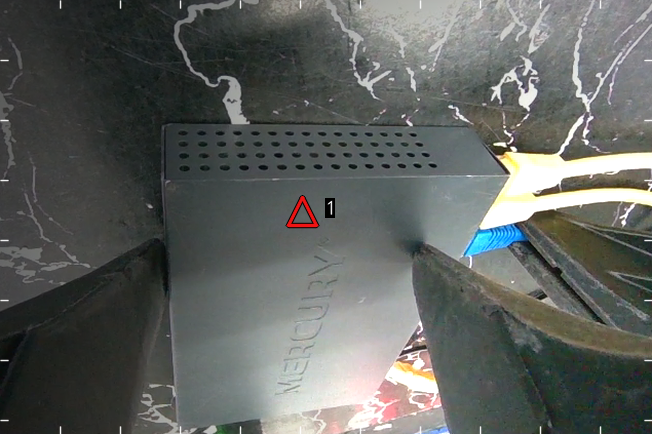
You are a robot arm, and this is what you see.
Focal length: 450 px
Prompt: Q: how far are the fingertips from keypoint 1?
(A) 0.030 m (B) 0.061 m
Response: (A) 0.030 m

